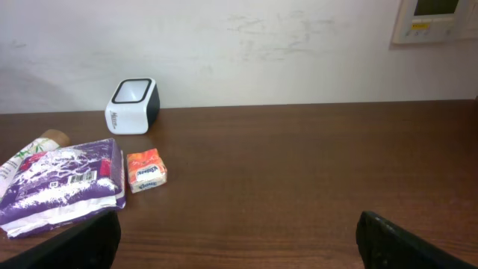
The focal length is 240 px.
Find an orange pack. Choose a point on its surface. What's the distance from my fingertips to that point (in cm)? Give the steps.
Where the fingertips would meet: pixel (236, 222), depth ≈ 9.5 cm
Orange pack: pixel (146, 168), depth ≈ 36.9 cm
Ahead = object depth − fingertip depth = 36.9 − 9.5 = 27.4 cm
Right of the fingertips ≈ -13.7 cm
Down from the fingertips ≈ 1.8 cm
Straight-line distance = √(ahead² + right² + down²) = √(27.4² + (-13.7)² + 1.8²) = 30.7 cm
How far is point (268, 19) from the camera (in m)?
0.535
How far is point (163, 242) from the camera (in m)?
0.285
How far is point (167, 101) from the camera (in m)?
0.632
